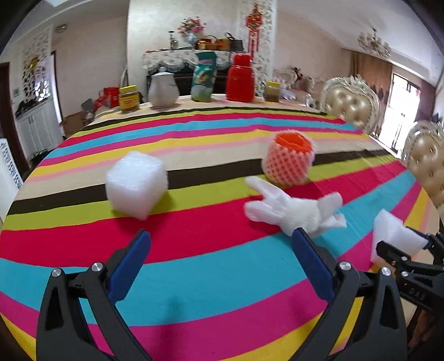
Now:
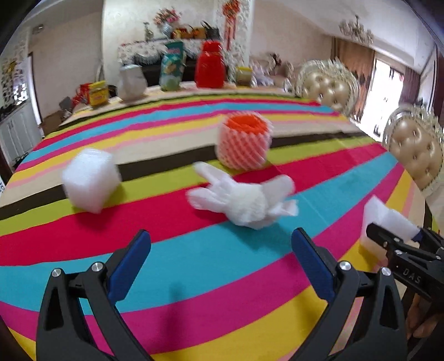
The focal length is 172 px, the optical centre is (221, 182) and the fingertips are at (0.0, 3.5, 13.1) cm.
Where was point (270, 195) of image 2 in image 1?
[324, 210]
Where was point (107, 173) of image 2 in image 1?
[156, 179]
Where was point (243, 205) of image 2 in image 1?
[298, 218]
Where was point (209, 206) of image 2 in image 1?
[265, 218]
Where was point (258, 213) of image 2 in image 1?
[312, 226]
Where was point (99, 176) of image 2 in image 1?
[148, 181]
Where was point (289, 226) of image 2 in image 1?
[330, 238]
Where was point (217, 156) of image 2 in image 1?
[264, 171]
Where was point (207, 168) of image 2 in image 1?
[260, 182]
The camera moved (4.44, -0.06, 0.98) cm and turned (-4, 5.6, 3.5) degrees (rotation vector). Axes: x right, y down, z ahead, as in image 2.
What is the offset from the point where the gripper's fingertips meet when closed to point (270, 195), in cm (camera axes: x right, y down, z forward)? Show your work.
Match in image 1: (324, 210)
Lens distortion: too large to triangulate
Depth ≈ 14.9 cm
Right of the camera ≈ 4.4 cm
Down from the camera ≈ 1.1 cm
Offset = (right, down, depth) - fingertips = (4.4, 1.1, 14.9) - (0.0, 3.5, 13.1) = (4.4, -2.4, 1.8) cm
If I closed now, would that point be between the fingertips? no
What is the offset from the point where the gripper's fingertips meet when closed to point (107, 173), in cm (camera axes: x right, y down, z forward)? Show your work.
Match in image 1: (156, 179)
Lens distortion: too large to triangulate
Depth ≈ 17.3 cm
Right of the camera ≈ -13.8 cm
Down from the camera ≈ -1.2 cm
Offset = (right, down, depth) - fingertips = (-13.8, -1.2, 17.3) - (0.0, 3.5, 13.1) = (-13.8, -4.7, 4.2) cm
If I closed now, would that point be between the fingertips? no
